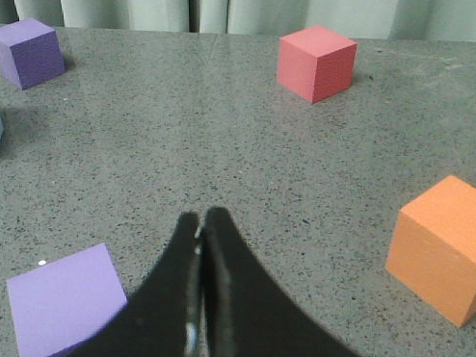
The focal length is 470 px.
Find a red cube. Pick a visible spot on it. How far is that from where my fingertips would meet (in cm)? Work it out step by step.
Where the fingertips would meet: pixel (214, 247), depth ≈ 11.7 cm
Red cube: pixel (317, 56), depth ≈ 50.7 cm
Forward = object depth - fingertip depth = 50.7 - 11.7 = 39.0 cm
Right of the fingertips ≈ 12.0 cm
Down from the fingertips ≈ -9.7 cm
Distance = √(forward² + right² + down²) = √(39.0² + 12.0² + (-9.7)²) = 41.9 cm
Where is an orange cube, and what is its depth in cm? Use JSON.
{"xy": [452, 242], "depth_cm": 29.5}
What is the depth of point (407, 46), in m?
0.645
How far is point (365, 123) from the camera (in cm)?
50.3
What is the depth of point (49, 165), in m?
0.462
